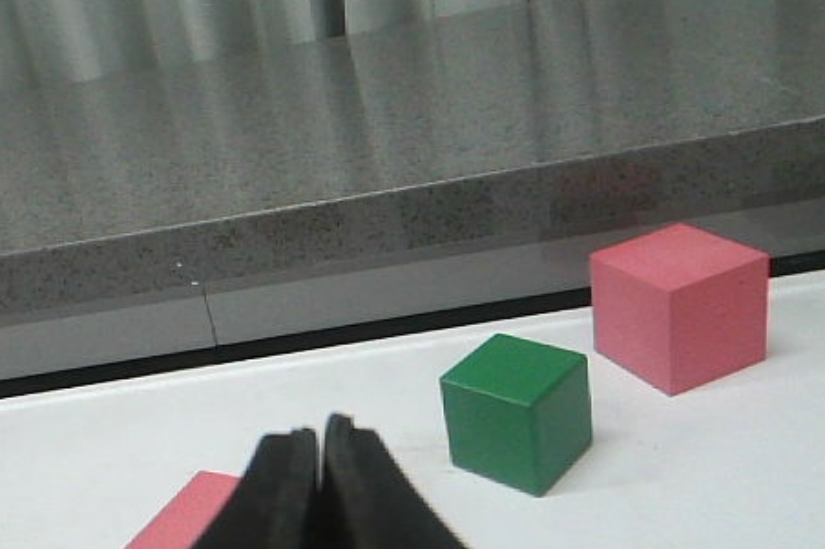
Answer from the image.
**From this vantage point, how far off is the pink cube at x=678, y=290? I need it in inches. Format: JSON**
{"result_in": 17.0}

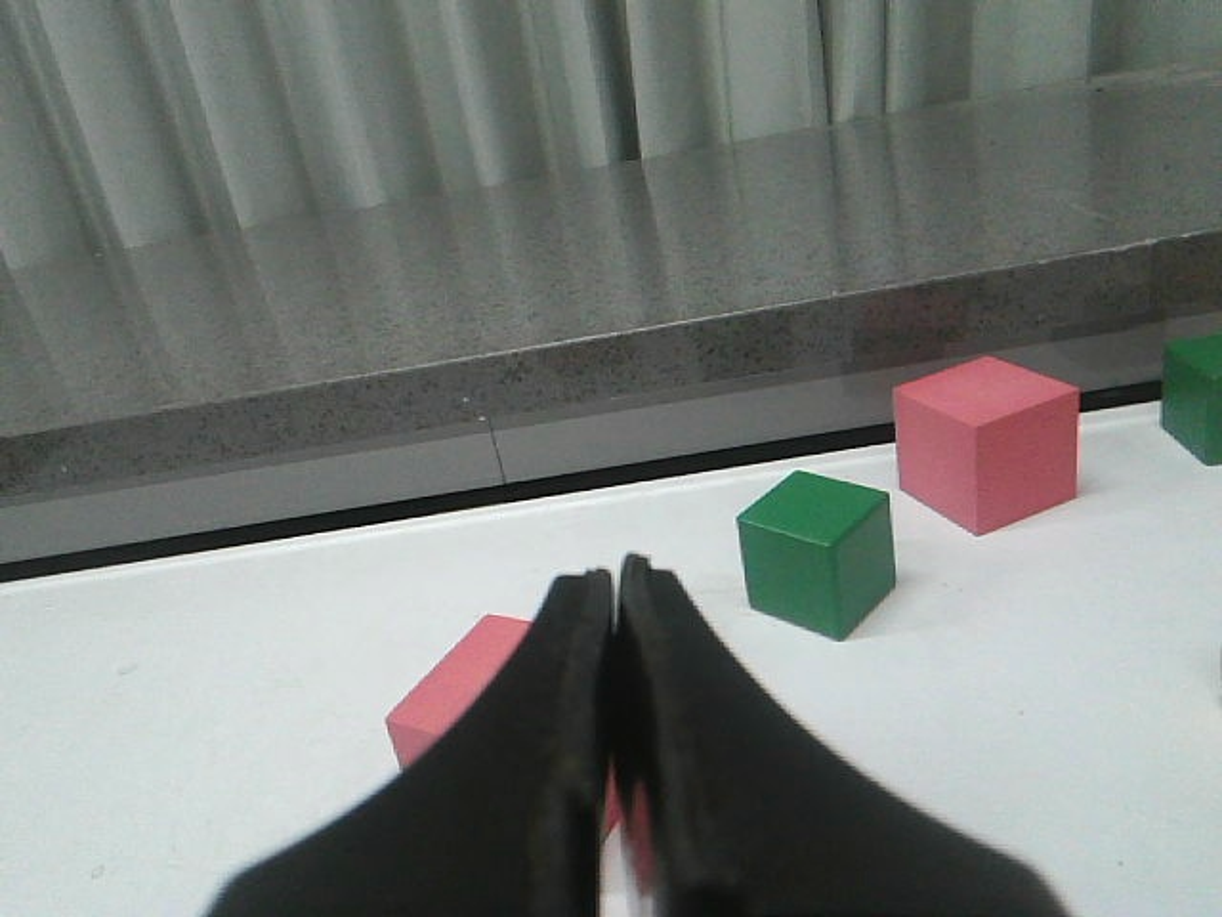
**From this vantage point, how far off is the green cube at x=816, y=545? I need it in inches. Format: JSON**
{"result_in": 15.3}

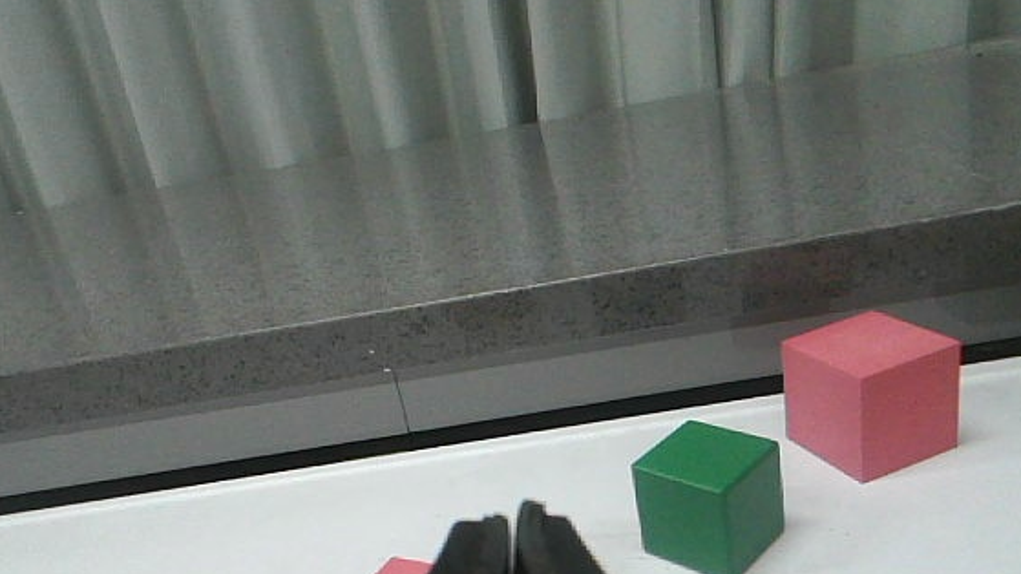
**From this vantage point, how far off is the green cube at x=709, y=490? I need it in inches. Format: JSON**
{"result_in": 15.2}

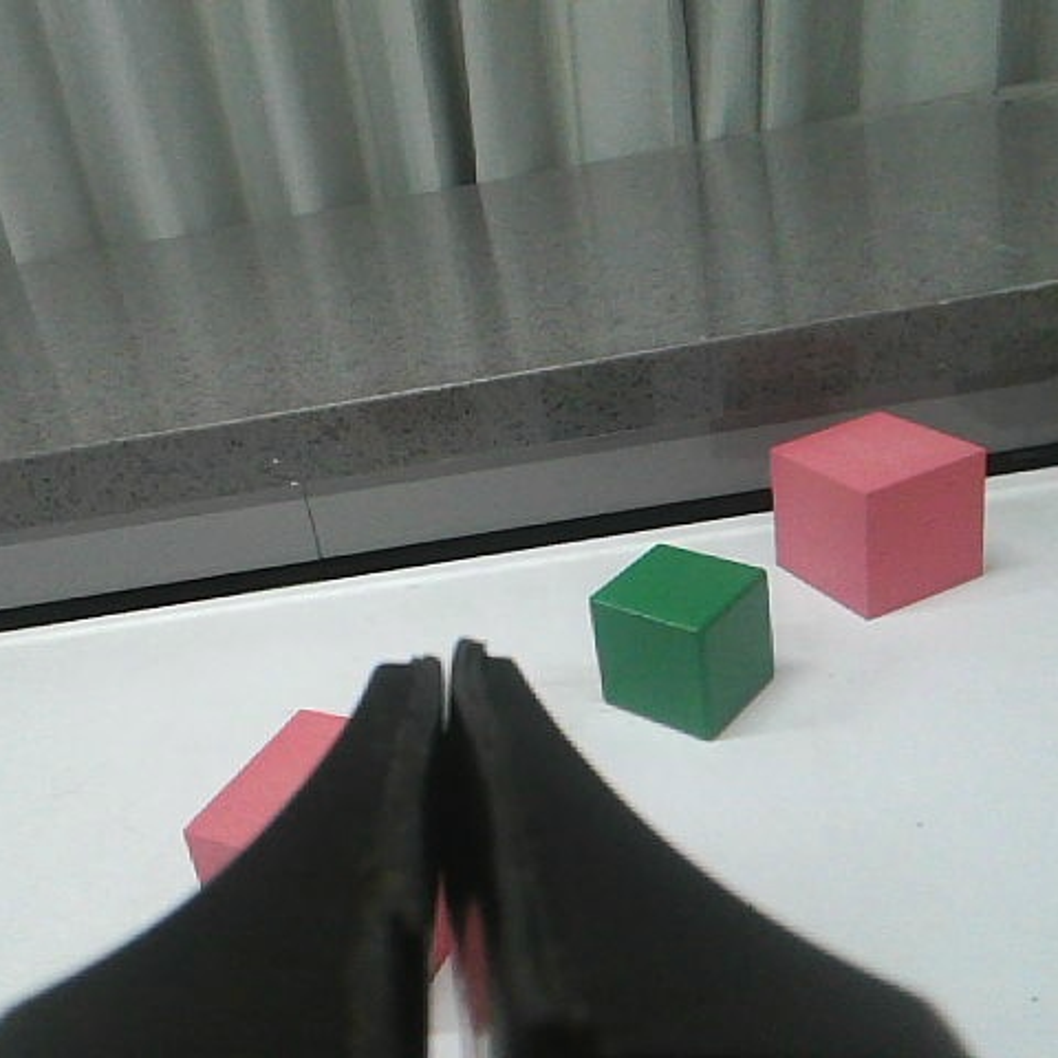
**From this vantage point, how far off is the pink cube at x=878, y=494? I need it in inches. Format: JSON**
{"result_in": 17.0}

